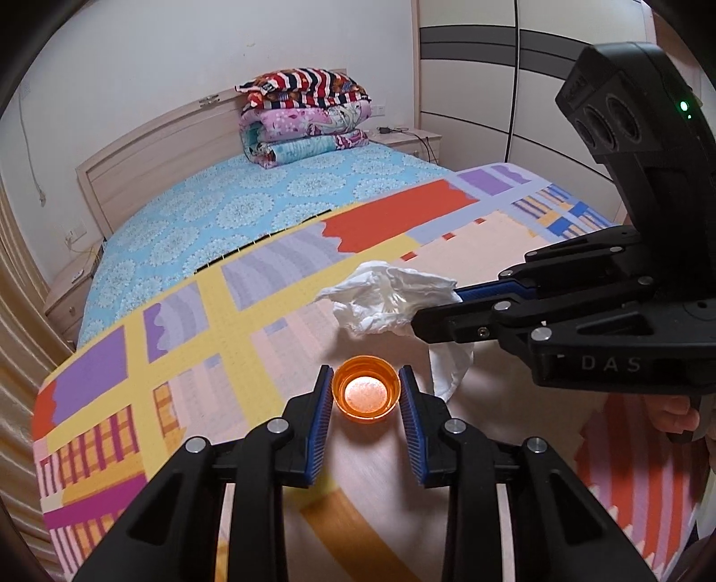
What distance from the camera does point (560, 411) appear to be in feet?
0.429

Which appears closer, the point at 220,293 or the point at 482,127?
the point at 220,293

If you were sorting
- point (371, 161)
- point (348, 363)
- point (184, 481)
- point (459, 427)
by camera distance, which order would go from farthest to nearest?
point (371, 161), point (348, 363), point (459, 427), point (184, 481)

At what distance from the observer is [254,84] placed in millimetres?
942

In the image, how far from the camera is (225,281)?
212mm

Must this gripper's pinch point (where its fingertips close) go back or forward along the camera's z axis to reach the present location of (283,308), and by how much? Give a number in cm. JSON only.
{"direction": "forward", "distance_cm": 6.2}

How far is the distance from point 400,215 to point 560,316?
0.214m

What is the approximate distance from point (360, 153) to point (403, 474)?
1.387 m

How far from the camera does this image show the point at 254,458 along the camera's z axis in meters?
0.063

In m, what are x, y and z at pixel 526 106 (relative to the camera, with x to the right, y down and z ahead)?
(0.983, -1.223, 1.123)

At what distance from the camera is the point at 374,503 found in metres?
0.110

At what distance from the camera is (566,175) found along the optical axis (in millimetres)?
1175

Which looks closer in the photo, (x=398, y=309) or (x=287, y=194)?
(x=398, y=309)

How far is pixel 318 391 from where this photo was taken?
0.099m

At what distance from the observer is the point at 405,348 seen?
16.8cm

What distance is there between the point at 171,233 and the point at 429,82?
204.5cm

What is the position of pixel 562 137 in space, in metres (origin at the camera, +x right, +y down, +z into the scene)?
(1.145, -0.980, 1.055)

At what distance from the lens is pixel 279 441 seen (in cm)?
7.2

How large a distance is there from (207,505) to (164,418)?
0.417 ft

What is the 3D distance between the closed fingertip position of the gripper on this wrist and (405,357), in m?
0.041

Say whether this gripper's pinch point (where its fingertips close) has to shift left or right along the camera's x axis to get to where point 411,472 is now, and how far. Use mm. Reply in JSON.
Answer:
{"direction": "right", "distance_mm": 24}

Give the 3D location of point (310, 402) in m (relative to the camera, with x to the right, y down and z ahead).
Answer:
(-0.020, 0.034, 0.093)

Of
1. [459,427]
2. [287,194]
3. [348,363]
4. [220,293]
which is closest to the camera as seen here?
[459,427]

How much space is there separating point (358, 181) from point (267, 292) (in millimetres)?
887

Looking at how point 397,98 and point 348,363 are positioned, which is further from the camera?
point 397,98

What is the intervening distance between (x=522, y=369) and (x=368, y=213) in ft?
0.663

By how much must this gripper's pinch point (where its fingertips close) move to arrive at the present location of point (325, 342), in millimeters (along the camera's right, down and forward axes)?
(-25, -12, 42)
